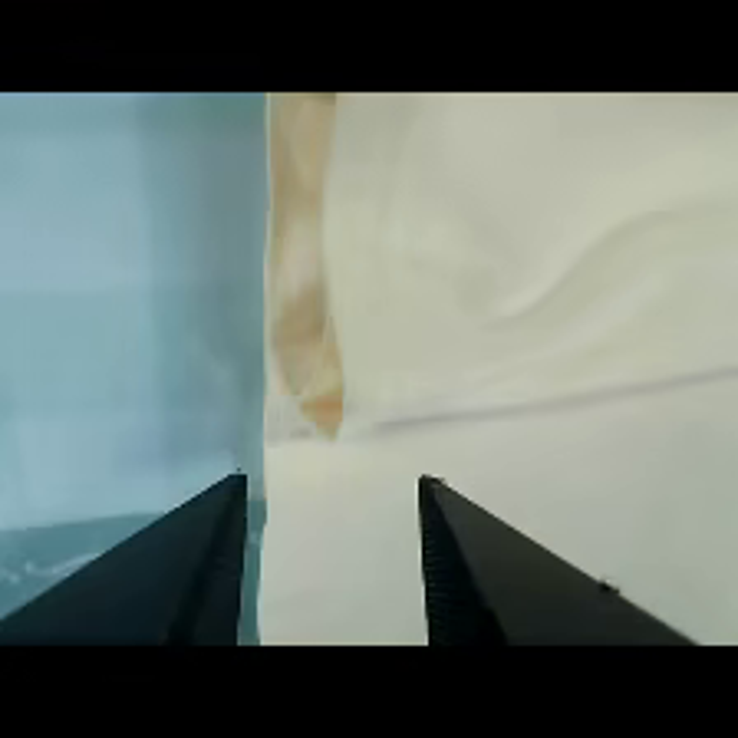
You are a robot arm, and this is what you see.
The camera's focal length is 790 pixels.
how far past point (709, 120) is point (650, 400), depth-wise
(in centimeters) Leave out the unit.

5.6

how far past point (294, 509) is point (677, 509), depth-wise
(in centimeters) Leave out the unit.

4.5

how far past point (70, 453) is point (733, 512), depth-wise
(in centimeters) Leave out the unit.

8.6

